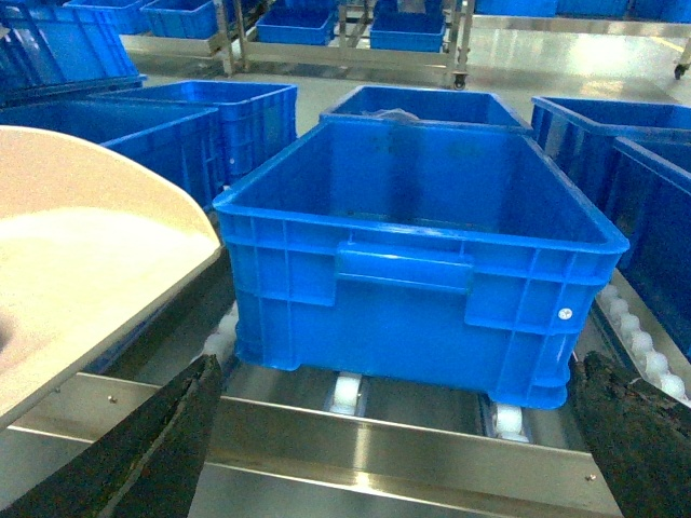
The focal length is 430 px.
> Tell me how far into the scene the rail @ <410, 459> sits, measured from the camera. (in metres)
~0.357 metres
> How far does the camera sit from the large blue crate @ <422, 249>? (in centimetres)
~32.9 centimetres
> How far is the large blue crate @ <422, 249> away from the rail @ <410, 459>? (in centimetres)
~17.4 centimetres
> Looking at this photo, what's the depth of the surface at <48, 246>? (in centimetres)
~27.4 centimetres
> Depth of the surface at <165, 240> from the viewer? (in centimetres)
~27.9 centimetres
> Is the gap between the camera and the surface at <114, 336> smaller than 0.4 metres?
yes
